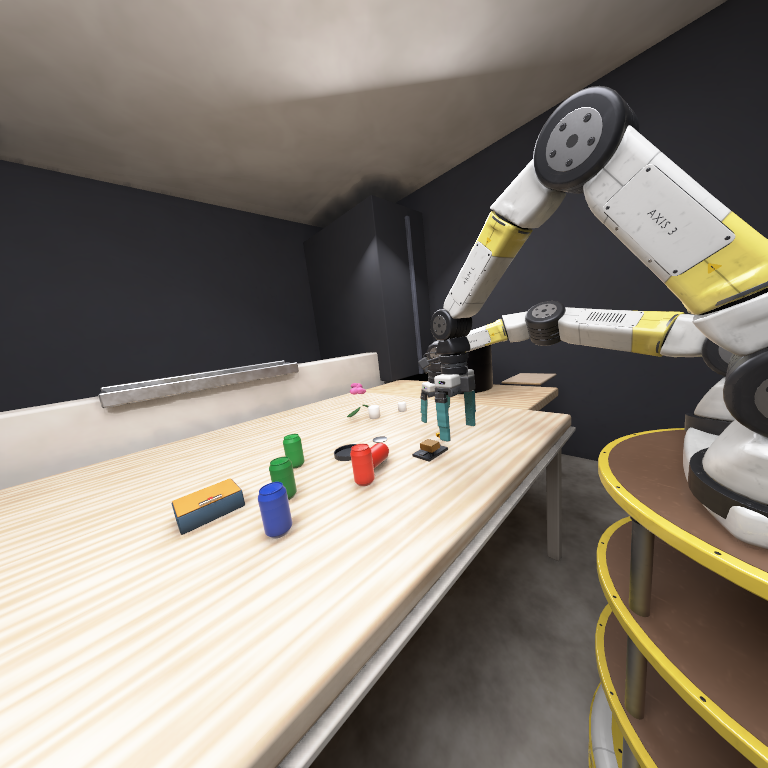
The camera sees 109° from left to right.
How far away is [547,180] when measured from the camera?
1.271ft

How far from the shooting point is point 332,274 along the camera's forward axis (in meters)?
3.049

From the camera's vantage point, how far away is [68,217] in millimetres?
2098

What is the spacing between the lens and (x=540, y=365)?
238.7 cm

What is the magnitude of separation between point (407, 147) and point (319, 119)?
753mm

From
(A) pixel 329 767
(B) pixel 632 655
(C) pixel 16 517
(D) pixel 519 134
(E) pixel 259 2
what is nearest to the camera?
(B) pixel 632 655

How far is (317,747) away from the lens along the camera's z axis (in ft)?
1.154

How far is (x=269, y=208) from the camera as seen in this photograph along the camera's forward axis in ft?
9.656

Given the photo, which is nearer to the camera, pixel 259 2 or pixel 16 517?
pixel 16 517

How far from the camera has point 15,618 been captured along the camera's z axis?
521 mm

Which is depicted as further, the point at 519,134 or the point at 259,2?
the point at 519,134

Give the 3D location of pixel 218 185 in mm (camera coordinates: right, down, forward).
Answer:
(-1490, -1787, 2443)

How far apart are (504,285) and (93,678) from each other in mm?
2895

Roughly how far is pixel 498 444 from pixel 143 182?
11.049 ft

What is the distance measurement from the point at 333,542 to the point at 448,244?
2.910 metres

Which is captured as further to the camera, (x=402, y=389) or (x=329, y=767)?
(x=402, y=389)

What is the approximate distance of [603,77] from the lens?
5.816 feet

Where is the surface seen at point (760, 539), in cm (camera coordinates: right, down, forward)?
(44.5, 18.4, 32.1)

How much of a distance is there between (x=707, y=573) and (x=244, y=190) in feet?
11.728

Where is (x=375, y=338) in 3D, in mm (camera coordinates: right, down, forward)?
(-86, -461, 2749)

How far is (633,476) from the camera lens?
0.495 meters

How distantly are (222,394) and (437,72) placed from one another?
2.395m

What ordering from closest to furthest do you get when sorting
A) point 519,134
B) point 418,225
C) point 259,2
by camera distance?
1. point 259,2
2. point 519,134
3. point 418,225
